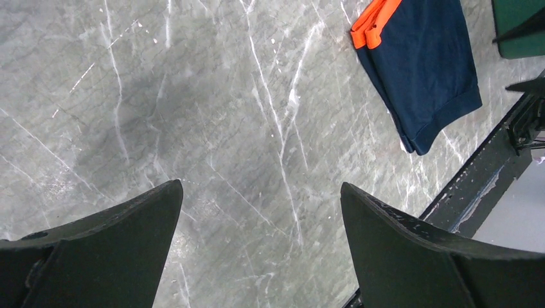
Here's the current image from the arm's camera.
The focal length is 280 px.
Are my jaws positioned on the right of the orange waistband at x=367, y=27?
nope
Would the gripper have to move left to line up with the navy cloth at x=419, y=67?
nope
